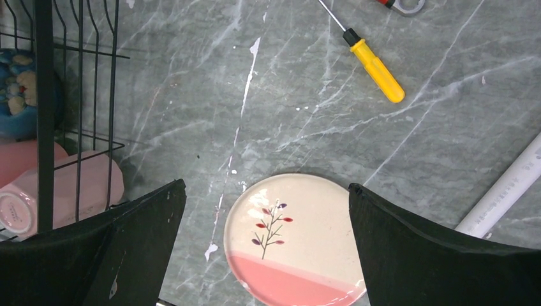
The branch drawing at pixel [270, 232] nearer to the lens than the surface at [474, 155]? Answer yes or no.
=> no
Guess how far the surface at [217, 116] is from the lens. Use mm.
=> 368 millimeters
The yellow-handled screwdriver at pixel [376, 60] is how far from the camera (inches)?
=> 11.9 inches
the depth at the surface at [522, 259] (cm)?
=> 4.4 centimeters
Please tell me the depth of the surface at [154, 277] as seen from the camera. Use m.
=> 0.113 meters
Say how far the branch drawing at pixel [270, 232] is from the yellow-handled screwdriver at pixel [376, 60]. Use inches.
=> 10.0 inches
